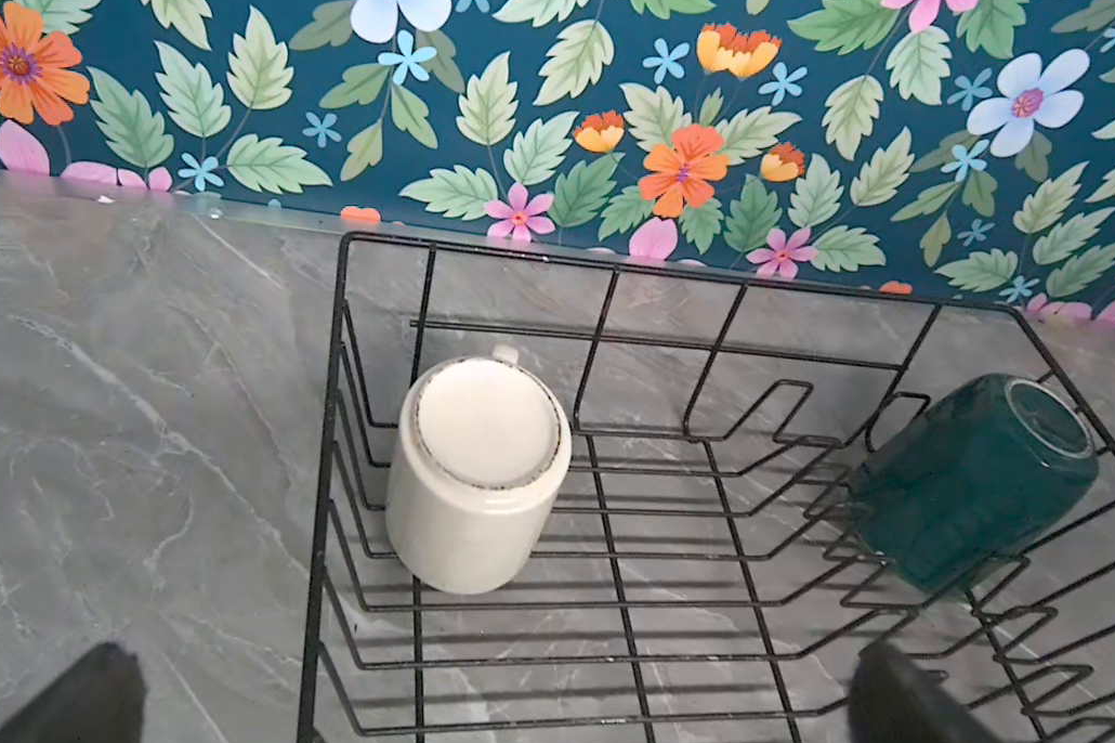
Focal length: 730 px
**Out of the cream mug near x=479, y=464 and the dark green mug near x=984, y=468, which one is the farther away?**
the dark green mug

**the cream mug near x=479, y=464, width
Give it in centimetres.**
7.6 centimetres

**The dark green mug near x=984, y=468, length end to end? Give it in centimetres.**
12.8 centimetres

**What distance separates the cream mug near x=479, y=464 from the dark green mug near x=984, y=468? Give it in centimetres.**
27.0 centimetres

